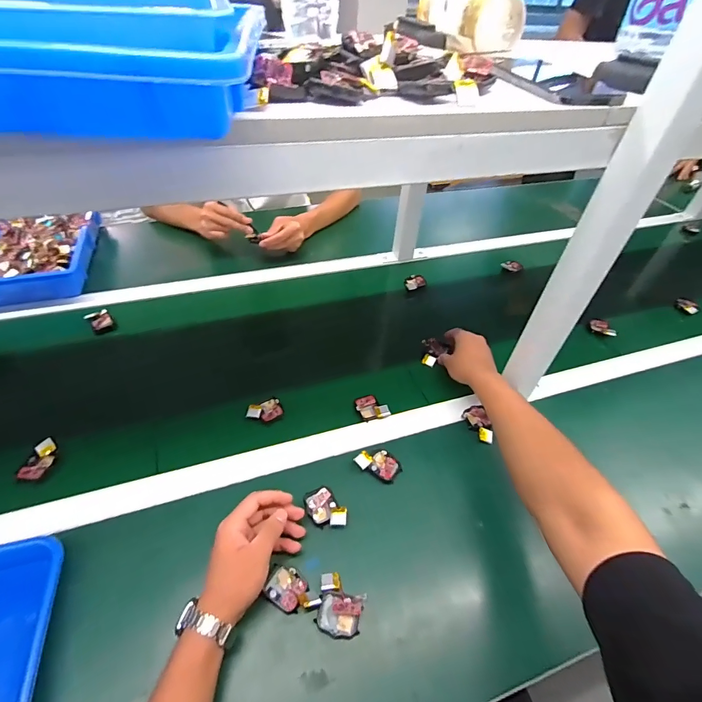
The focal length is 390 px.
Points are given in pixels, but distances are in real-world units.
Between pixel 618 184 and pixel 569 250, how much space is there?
0.283 feet

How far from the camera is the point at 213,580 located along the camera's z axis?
0.382 metres

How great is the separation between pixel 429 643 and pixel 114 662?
0.322 m

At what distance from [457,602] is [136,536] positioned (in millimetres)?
381

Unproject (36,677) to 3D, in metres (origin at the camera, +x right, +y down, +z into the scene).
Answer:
(-0.287, 0.297, 0.353)

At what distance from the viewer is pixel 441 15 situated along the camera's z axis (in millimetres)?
497

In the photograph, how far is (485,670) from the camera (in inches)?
15.31

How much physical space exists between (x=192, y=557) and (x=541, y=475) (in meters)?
0.424

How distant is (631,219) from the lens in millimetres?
409

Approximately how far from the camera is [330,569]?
0.443m

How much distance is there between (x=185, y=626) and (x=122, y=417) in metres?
0.418

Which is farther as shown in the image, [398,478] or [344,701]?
[398,478]

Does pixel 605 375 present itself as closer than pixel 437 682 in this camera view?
No

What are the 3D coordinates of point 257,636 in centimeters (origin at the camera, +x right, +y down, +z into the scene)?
(-9.7, 29.6, 40.0)

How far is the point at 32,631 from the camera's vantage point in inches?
14.60

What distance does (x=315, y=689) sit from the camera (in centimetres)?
37.8

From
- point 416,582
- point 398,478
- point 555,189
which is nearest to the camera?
point 416,582

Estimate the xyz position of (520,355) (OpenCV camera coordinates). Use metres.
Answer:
(0.253, 0.007, 0.579)

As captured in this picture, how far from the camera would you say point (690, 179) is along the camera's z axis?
3.990 feet

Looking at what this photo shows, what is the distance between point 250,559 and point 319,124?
1.335 ft

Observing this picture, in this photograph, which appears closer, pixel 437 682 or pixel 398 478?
pixel 437 682

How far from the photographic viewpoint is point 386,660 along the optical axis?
0.397 meters

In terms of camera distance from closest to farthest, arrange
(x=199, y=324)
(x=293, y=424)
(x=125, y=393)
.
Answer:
(x=293, y=424) < (x=125, y=393) < (x=199, y=324)
